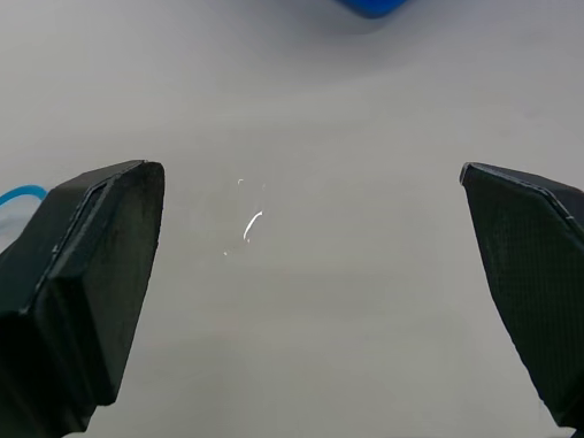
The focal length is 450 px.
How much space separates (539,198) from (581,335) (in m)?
0.021

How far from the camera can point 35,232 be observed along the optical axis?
0.062 meters

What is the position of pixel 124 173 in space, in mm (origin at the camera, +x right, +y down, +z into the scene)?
(-29, -8, 77)

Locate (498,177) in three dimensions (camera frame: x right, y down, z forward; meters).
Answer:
(0.038, -0.008, 0.084)

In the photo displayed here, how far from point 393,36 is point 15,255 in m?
0.169

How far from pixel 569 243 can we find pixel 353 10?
161 mm

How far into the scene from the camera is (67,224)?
0.063 m

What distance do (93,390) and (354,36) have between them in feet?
0.550

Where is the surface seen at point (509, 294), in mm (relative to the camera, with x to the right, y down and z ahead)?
(39, 14, 81)

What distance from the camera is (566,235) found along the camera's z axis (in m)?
0.066

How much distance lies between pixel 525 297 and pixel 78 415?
2.83 inches

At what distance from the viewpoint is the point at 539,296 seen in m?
0.072

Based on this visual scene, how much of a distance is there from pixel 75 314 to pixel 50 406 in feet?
0.045

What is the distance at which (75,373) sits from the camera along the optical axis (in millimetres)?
62

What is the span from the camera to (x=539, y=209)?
0.235ft

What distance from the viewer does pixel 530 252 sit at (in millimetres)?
74

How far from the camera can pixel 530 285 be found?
0.244ft

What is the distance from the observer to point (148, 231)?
89mm
